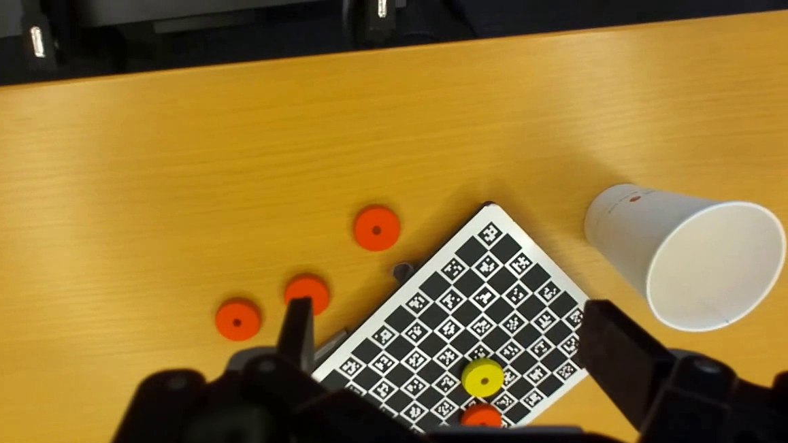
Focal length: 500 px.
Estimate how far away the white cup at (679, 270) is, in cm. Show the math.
Real size: about 8.6 cm
Endpoints: (671, 327), (691, 196)
Apparent size = sqrt((691 - 671)^2 + (327 - 196)^2) = 133 px
Distance from the camera = focal length * real size / apparent size = 500 * 8.6 / 133 = 32.3 cm
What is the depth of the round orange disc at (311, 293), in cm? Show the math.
Real size: about 3.6 cm
Endpoints: (288, 284), (329, 301)
Apparent size = sqrt((329 - 288)^2 + (301 - 284)^2) = 44 px
Distance from the camera = focal length * real size / apparent size = 500 * 3.6 / 44 = 40.9 cm
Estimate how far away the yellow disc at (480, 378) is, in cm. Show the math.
Real size: about 3.7 cm
Endpoints: (461, 378), (503, 378)
Apparent size = 503 - 461 = 42 px
Distance from the camera = focal length * real size / apparent size = 500 * 3.7 / 42 = 44.0 cm
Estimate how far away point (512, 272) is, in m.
0.41
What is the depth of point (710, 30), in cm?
36.6
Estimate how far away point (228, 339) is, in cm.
41.9
